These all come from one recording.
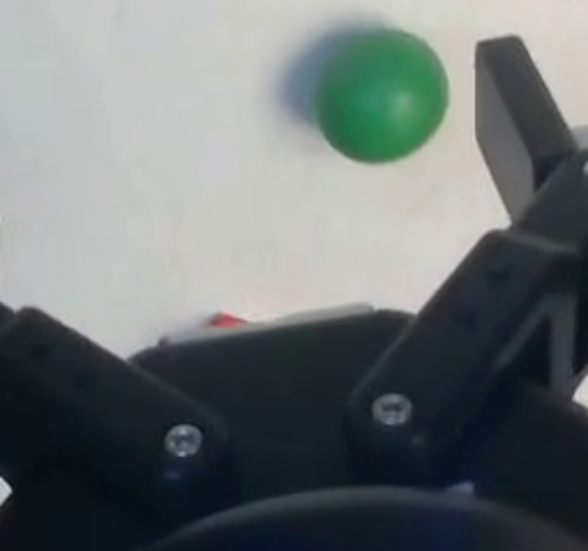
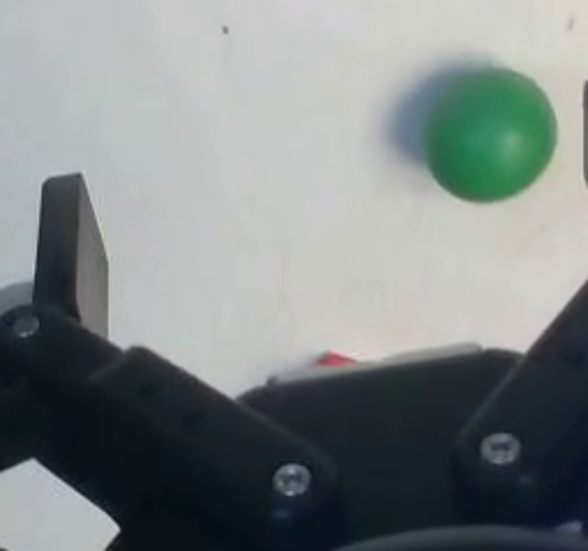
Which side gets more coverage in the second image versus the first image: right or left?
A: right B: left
B
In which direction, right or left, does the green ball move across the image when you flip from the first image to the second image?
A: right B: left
A
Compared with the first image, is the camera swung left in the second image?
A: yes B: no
A
